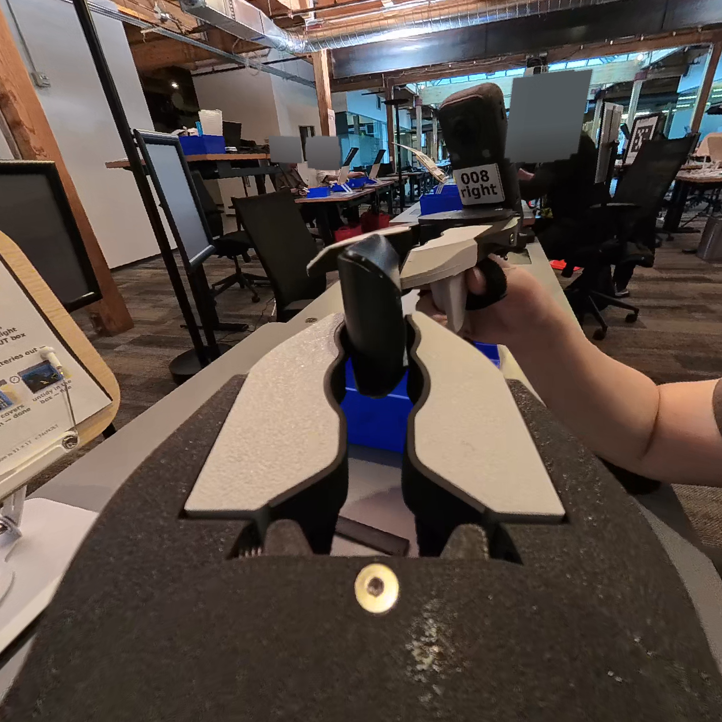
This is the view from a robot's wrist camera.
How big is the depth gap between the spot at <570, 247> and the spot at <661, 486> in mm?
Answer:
Around 1510 millimetres, I think.
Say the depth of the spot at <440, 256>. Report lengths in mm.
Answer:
The depth is 183 millimetres.
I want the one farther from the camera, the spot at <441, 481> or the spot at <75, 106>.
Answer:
The spot at <75, 106>, it's more distant.
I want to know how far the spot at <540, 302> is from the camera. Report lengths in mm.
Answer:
Close to 266 millimetres.
